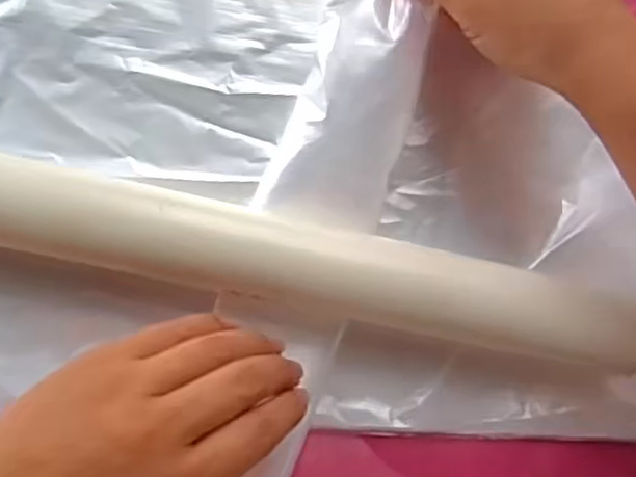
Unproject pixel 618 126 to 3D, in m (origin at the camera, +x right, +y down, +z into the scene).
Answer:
(0.117, -0.044, 0.271)

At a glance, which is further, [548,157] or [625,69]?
[548,157]

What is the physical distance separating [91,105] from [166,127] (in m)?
0.036

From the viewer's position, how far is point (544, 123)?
1.154 ft

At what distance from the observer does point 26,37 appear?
1.083ft

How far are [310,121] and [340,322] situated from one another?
9.6 centimetres

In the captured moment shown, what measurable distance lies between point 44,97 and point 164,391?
0.163 meters

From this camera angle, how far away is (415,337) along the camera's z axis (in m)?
0.339

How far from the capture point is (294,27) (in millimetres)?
340

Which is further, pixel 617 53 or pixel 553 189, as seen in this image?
pixel 553 189

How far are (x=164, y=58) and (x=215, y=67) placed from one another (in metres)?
0.024

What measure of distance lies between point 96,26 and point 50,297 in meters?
0.129

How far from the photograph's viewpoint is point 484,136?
0.349 metres

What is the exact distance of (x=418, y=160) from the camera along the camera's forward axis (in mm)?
345

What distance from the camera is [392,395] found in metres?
0.348

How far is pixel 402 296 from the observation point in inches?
13.06

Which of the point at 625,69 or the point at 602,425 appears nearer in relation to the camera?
the point at 625,69

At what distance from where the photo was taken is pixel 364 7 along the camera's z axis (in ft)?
1.066

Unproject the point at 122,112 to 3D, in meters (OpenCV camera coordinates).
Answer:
(-0.091, -0.059, 0.330)

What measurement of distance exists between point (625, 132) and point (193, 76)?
7.56 inches

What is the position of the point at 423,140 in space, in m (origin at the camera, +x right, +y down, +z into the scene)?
(0.052, -0.048, 0.344)
